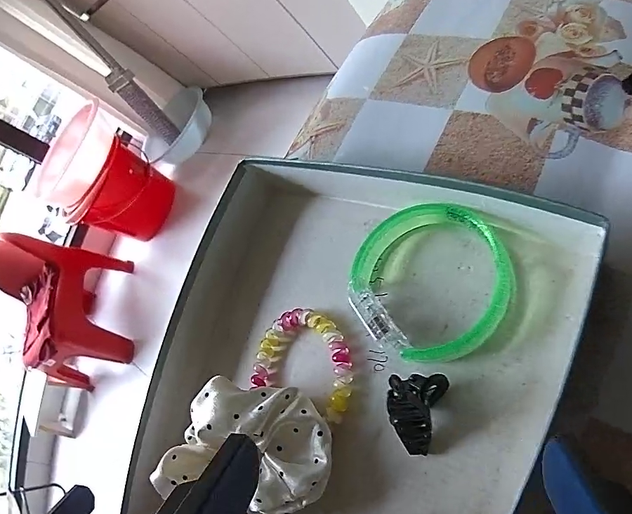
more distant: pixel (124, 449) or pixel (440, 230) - pixel (124, 449)
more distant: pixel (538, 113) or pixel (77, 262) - pixel (77, 262)
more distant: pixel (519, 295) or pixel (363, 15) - pixel (363, 15)
